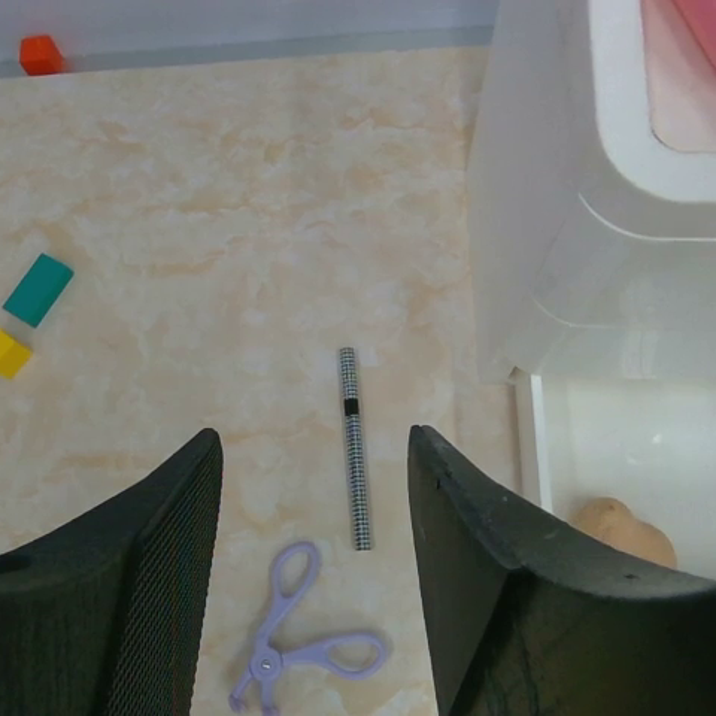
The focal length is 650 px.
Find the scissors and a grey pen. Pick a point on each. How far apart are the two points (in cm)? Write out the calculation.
Scissors: at (266, 664), depth ~ 36.9 cm
Grey pen: at (354, 443), depth ~ 41.4 cm
Offset in the image plane ~ 13.2 cm
Depth offset = 41.4 - 36.9 = 4.5 cm
Straight-line distance = sqrt(offset in the image plane**2 + depth offset**2) = sqrt(13.2**2 + 4.5**2) = 13.9 cm
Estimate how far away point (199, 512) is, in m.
0.114
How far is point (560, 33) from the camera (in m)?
0.218
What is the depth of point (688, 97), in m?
0.190
